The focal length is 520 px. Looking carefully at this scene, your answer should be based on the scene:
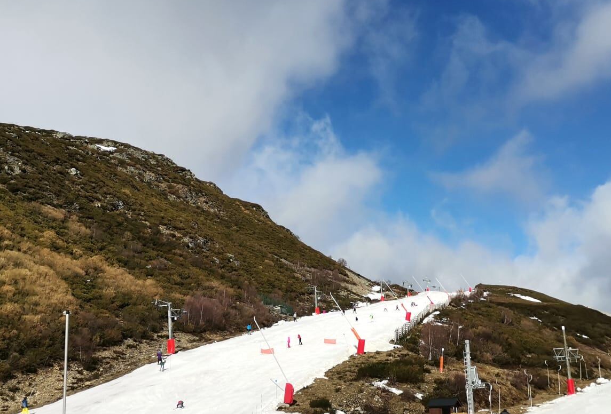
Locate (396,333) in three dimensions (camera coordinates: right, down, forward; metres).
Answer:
(9.67, 13.58, 55.27)

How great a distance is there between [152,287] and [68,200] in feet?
87.9

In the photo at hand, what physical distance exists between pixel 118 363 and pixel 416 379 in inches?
1011

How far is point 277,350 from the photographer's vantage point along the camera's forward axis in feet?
161

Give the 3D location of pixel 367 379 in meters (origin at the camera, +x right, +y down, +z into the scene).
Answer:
(5.05, 14.17, 42.06)

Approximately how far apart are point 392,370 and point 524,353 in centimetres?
2333

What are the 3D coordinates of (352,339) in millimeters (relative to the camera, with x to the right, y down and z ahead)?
(4889, 13927, 54050)

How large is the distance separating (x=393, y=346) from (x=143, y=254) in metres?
38.6

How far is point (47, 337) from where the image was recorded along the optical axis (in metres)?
42.9

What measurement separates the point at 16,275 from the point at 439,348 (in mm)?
42444

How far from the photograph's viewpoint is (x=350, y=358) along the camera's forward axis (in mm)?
47263

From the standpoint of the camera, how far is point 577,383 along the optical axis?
5581 cm

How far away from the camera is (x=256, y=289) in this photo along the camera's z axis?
7575 centimetres

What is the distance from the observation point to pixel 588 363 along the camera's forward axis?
65693 millimetres

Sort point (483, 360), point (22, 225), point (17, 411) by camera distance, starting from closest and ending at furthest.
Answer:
point (17, 411), point (483, 360), point (22, 225)

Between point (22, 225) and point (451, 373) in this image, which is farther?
point (22, 225)

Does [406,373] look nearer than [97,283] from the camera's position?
Yes

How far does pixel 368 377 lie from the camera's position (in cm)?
4229

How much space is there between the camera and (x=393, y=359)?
47.1 meters

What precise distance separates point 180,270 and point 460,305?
40103mm

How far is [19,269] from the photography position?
51.7 metres

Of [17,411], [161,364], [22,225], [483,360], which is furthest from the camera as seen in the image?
[22,225]

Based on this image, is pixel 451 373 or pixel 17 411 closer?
pixel 17 411
